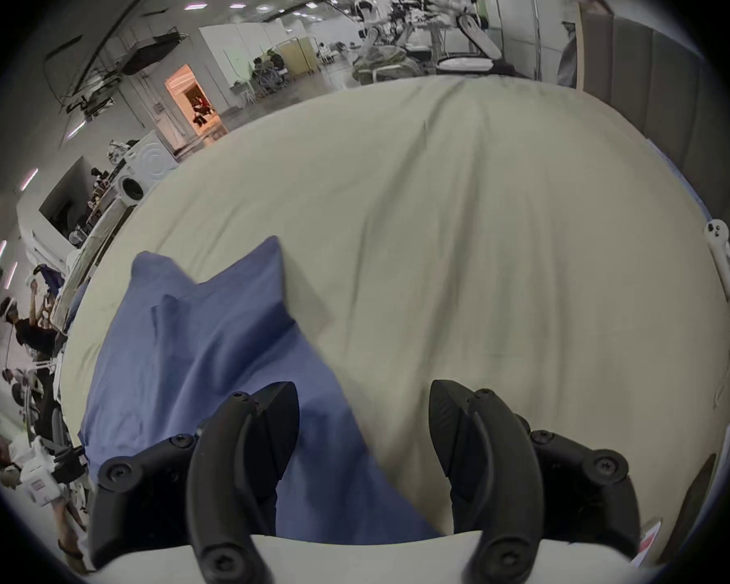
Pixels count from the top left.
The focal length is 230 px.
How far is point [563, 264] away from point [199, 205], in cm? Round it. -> It comes to 50 centimetres.
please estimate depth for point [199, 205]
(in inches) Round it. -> 13 inches from the camera.
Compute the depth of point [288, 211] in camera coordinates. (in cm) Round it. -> 23 centimetres, roughly.
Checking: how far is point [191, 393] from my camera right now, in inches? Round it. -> It's 5 inches away.
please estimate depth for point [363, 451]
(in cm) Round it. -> About 10 centimetres from the camera.
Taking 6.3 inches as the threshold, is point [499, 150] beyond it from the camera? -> Yes.
